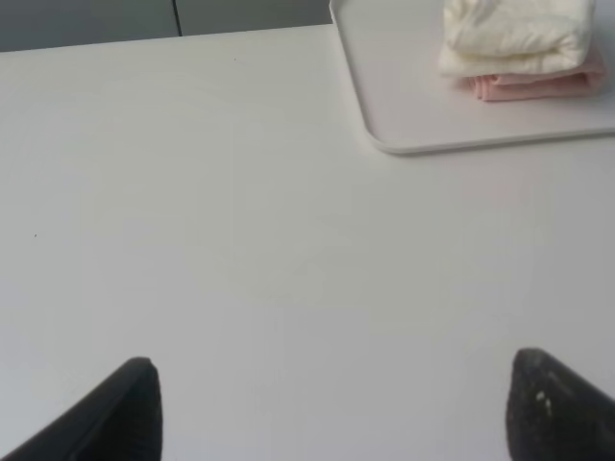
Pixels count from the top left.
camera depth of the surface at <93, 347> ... 0.398 meters
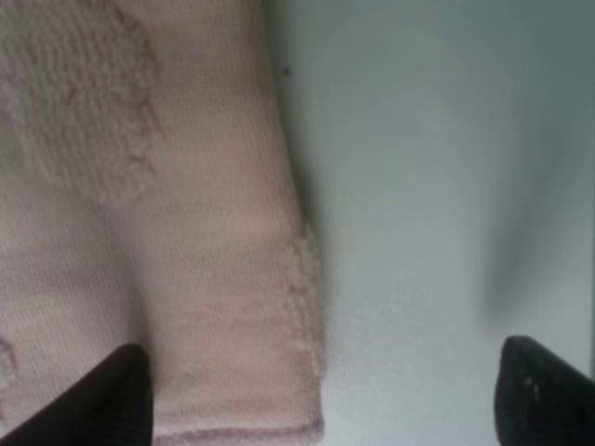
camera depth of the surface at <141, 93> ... 0.110 meters
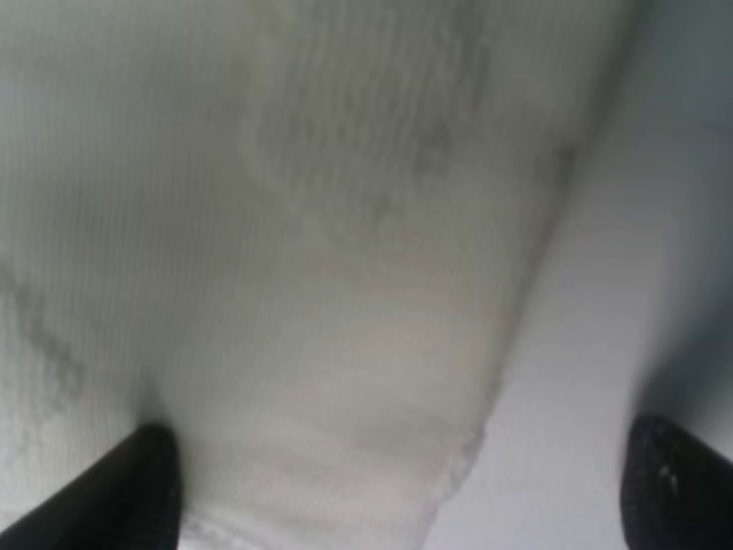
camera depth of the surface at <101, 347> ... 0.105 meters
